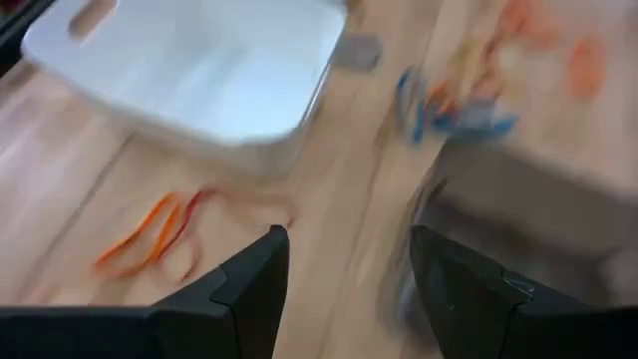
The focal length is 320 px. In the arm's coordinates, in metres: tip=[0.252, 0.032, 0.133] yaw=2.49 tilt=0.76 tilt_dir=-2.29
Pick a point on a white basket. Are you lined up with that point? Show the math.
White basket: at (197, 69)
Where the gripper would land if it went straight down: (322, 285)
Gap right in the picture ≈ -0.121 m
Gap up in the picture ≈ 0.197 m
Picture right, in the arm's axes = (cos(yaw), sin(yaw)) = (cos(2.49), sin(2.49)) = (-0.795, 0.606)
Picture up, in the arm's axes = (-sin(yaw), cos(yaw)) = (-0.606, -0.795)
Move = gap right × picture right + gap up × picture up = -0.121 × (-0.795, 0.606) + 0.197 × (-0.606, -0.795) = (-0.023, -0.230) m
New position = tip + move = (0.252, 0.032) + (-0.023, -0.230) = (0.229, -0.198) m
Length of the move = √((-0.023)² + (-0.230)²) = 0.231 m
Lined up (within 0.02 m)? 0.231 ≥ 0.02, so no
